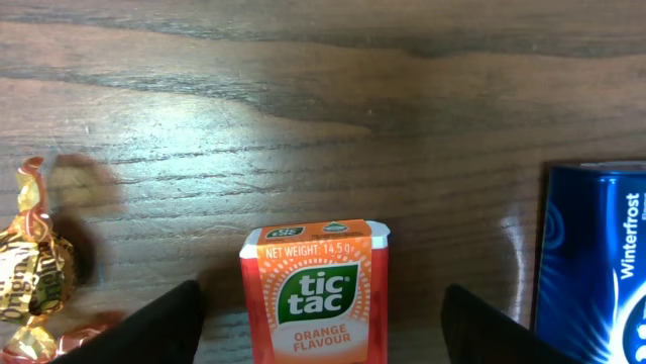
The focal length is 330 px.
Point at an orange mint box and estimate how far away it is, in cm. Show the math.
Location: (315, 264)
Edge pixels: (245, 291), (387, 291)
Span in the image = 387 - 245 = 142 px
True span: about 3.7 cm
Depth = focal length * true span / span in the image = 330 * 3.7 / 142 = 8.6 cm
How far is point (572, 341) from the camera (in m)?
0.092
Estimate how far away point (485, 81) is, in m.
0.098
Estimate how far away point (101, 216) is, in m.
0.095
